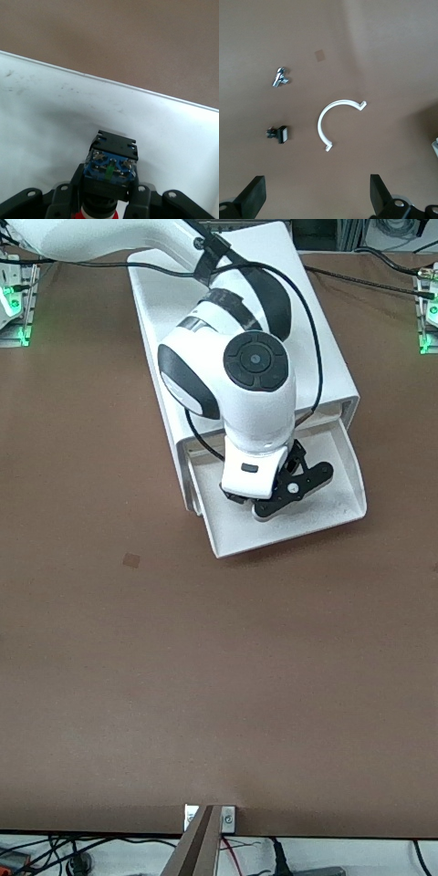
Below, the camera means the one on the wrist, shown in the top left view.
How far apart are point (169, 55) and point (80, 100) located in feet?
0.552

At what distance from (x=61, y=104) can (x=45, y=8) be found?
0.189m

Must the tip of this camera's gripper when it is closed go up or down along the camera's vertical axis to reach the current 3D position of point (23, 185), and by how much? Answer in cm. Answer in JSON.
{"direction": "down", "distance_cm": 3.1}

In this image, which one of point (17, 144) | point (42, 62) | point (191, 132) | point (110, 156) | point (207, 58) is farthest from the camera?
point (42, 62)

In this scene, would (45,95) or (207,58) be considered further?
(207,58)

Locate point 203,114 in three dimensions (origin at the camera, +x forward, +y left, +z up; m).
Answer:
(0.155, -0.086, -0.004)

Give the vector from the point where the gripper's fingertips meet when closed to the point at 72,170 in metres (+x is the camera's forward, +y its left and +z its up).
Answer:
(0.048, 0.043, -0.012)

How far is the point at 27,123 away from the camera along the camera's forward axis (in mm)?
236

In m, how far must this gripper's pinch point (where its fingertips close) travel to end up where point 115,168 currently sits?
0.043

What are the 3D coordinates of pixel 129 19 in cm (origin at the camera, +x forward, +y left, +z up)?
(29.1, -3.2, 14.9)

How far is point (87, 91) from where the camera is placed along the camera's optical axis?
0.755 ft

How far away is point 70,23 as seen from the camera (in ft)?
1.003

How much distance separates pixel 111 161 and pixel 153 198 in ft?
0.122

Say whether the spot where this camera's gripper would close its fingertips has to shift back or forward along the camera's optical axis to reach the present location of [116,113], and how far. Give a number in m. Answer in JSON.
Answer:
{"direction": "forward", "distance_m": 0.029}

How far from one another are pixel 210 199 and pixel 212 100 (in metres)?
0.164

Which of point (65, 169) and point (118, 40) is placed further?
point (118, 40)

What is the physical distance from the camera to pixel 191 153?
173 mm

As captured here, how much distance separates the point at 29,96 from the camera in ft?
0.692

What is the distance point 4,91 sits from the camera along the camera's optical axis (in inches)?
7.69

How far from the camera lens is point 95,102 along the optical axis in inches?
8.66

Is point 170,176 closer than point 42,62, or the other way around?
point 170,176

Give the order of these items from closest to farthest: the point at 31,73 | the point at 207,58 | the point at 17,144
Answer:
1. the point at 31,73
2. the point at 17,144
3. the point at 207,58

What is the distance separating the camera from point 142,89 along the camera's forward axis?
0.921 ft

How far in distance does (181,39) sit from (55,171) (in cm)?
27.3

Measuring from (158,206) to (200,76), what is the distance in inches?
9.63

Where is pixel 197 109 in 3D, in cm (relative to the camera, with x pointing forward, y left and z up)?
(18.6, -9.5, 0.0)

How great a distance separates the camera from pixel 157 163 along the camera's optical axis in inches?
7.02
